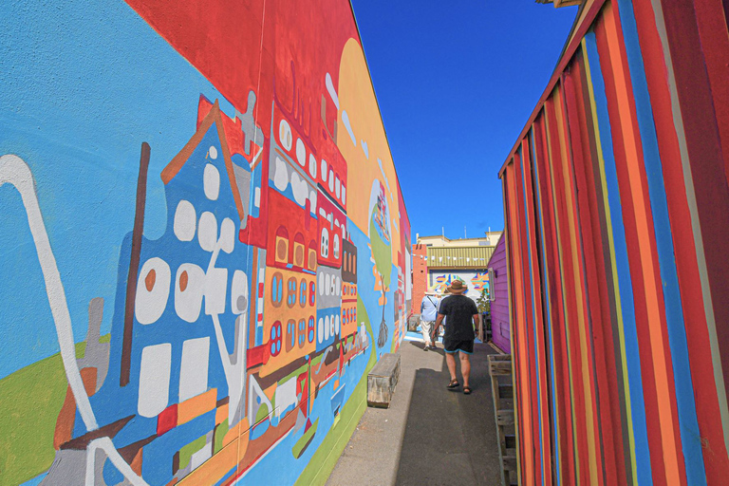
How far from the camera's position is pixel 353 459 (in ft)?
11.0

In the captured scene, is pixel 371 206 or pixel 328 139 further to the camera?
pixel 371 206

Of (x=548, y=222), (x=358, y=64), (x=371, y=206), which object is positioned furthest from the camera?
(x=371, y=206)

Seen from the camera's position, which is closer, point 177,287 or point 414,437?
point 177,287

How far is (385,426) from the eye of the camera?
412cm

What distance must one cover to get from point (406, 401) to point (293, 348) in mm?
3348

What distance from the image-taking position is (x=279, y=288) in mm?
2062

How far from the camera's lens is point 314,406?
265cm

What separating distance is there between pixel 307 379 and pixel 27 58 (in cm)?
231

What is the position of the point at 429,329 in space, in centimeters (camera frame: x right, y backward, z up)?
(188, -933, -251)

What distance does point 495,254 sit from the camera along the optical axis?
27.1ft

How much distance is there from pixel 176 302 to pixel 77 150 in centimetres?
58

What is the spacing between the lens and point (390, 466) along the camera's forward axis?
3215 millimetres

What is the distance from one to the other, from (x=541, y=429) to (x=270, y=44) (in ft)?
9.17

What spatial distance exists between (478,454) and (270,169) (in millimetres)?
3613

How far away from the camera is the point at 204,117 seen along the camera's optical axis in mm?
1396

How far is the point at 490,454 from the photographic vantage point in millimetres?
3480

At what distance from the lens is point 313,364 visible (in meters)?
2.64

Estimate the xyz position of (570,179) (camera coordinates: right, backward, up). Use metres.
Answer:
(0.95, -1.48, 0.29)

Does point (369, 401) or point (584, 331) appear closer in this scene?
point (584, 331)

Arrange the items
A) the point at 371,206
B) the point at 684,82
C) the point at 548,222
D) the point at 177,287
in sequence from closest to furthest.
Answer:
the point at 684,82, the point at 177,287, the point at 548,222, the point at 371,206

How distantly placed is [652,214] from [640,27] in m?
0.59

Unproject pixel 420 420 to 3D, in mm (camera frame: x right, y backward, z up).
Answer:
(751, -4297, -2355)
